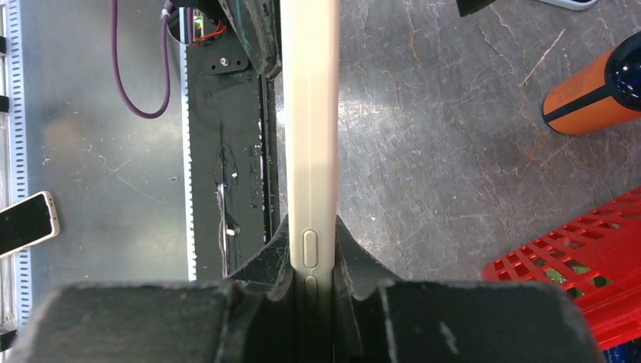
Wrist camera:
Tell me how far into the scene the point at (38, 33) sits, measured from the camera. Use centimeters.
about 56.9 cm

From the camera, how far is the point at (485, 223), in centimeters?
about 36.4 cm

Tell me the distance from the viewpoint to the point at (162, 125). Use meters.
about 0.491 m

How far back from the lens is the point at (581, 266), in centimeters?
about 22.7 cm

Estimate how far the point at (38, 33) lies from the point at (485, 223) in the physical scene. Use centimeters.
about 77.4 cm

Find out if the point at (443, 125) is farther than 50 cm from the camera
no

